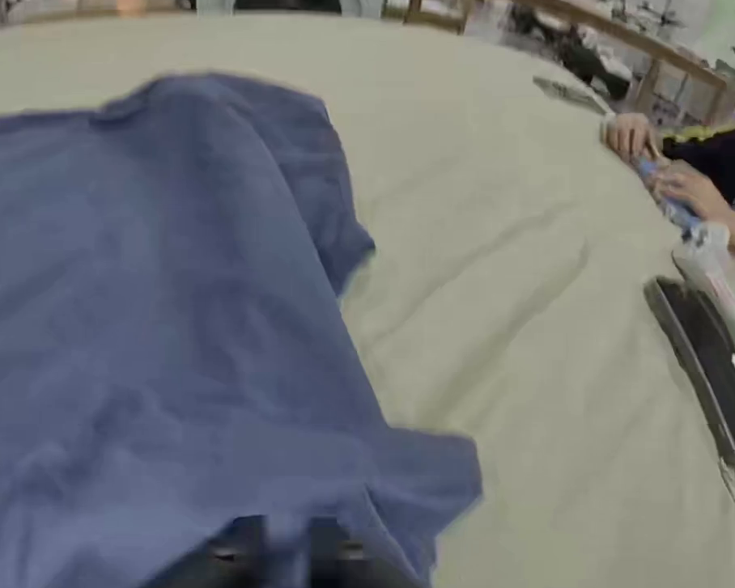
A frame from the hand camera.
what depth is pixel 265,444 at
The depth is 165mm.
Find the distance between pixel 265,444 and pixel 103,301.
Straight line: 138mm.
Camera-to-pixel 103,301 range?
Pixel 103,301 sits about 228mm away.
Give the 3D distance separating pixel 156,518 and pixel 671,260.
Best guess: 468mm.
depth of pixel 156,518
About 135mm.
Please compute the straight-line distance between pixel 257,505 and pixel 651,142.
Best guess: 728mm.
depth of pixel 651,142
Its depth is about 605mm.
